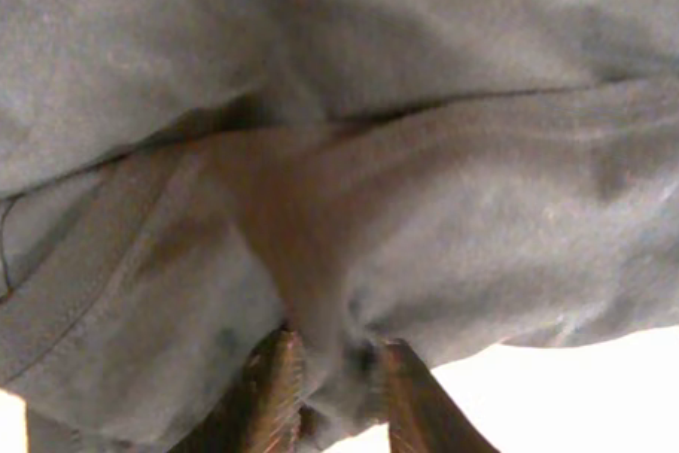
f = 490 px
(1) Gripper-to-garment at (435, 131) alignment offset, please. A rough figure will do.
Solution: Right 3 centimeters and up 2 centimeters.
(2) What's the along-axis gap between the gripper tips and the garment? A rough figure will do.
Solution: 6 centimeters.
